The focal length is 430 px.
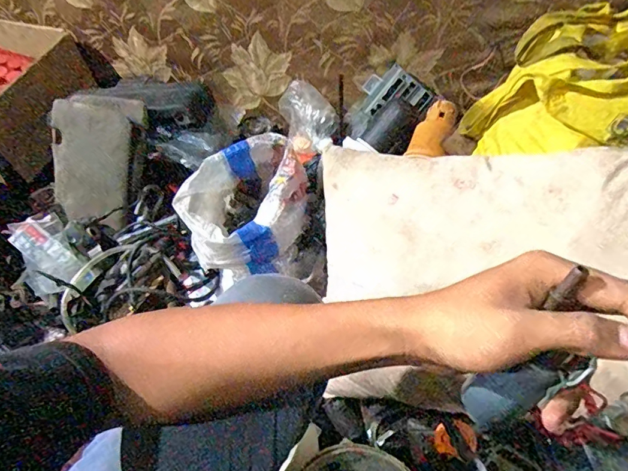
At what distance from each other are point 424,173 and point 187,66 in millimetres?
615

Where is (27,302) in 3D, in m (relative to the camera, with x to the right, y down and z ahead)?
(-0.505, 0.118, 0.711)

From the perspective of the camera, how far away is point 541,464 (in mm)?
607

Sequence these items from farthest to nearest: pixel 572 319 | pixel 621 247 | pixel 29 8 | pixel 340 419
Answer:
pixel 29 8 → pixel 340 419 → pixel 621 247 → pixel 572 319

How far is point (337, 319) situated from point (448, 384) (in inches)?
18.27

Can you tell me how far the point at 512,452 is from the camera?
2.049 ft

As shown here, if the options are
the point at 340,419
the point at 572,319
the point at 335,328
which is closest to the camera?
the point at 572,319

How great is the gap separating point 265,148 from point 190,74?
0.341 metres

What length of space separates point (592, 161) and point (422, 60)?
1.279 ft

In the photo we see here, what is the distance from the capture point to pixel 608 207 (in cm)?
51.7

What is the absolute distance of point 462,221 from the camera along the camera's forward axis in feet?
1.845

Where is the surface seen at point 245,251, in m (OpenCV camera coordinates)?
(-0.119, 0.028, 0.724)

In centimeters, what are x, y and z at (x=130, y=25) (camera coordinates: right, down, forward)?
(-38.9, -44.6, 87.6)

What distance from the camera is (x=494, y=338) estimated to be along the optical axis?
0.231m

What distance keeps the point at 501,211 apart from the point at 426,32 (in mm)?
421

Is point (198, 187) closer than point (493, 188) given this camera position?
No

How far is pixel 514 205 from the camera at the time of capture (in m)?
0.549

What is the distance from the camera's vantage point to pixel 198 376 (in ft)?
0.993

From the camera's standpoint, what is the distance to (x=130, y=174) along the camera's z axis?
78.6cm

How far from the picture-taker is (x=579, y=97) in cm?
57.4

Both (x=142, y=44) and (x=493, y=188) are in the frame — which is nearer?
(x=493, y=188)

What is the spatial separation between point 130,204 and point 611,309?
0.748m

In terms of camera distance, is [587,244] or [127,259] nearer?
[587,244]
